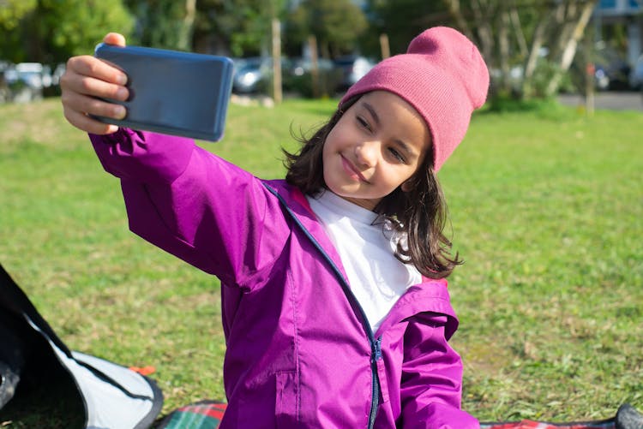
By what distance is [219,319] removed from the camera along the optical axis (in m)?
3.95

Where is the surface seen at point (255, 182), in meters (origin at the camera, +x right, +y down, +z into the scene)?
(-0.16, -0.07, 1.78)

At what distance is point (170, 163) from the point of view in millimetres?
1457

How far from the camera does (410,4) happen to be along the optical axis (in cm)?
3083

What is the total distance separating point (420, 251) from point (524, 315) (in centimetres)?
199

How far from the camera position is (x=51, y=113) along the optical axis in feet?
38.1

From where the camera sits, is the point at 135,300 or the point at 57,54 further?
the point at 57,54

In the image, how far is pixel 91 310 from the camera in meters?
4.05

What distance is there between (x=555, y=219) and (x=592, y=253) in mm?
1083

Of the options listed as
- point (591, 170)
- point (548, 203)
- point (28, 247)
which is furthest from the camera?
point (591, 170)

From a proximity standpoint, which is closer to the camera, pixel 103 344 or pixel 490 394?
pixel 490 394

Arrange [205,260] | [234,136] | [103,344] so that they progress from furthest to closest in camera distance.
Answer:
[234,136], [103,344], [205,260]

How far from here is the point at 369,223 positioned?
2.02m

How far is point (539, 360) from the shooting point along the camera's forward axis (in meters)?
3.31

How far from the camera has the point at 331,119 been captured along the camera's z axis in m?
2.02

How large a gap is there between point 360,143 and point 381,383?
0.61 meters

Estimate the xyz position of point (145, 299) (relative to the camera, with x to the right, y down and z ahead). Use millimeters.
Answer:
(-985, 474, 4242)

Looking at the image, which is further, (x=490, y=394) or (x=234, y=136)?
(x=234, y=136)

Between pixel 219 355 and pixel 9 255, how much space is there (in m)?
2.43

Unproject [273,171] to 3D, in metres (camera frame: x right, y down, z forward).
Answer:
(-0.56, -0.49, 8.76)

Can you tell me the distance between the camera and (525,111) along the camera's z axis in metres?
15.3

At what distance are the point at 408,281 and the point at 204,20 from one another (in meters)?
31.4

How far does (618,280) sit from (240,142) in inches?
293
